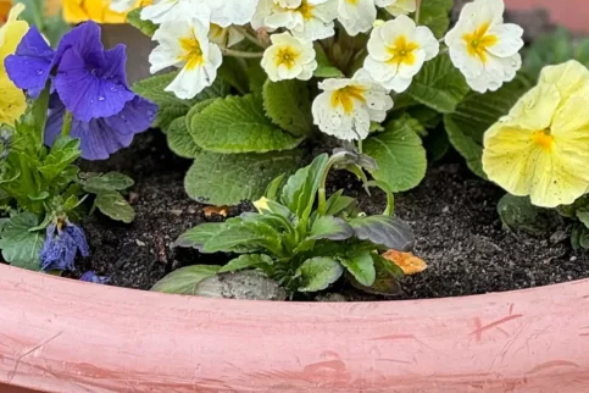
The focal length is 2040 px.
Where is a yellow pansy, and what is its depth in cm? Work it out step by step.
Pixel: (548, 139)
Opposite edges: (526, 194), (577, 62)
Apparent span = √((577 − 526)² + (194 − 62)²) = 142 px
True span ≈ 5.0 cm
Distance = focal length × true span ÷ apparent span = 2040 × 5.0 ÷ 142 = 71.8 cm
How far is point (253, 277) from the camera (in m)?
0.669
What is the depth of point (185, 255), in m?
0.697
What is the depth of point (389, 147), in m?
0.737
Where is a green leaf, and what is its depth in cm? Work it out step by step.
Pixel: (234, 176)
Opposite edges: (184, 187), (299, 162)
Apparent span = √((299 − 184)² + (187 − 162)²) = 118 px
True span ≈ 4.2 cm
Distance = focal length × true span ÷ apparent span = 2040 × 4.2 ÷ 118 = 72.6 cm
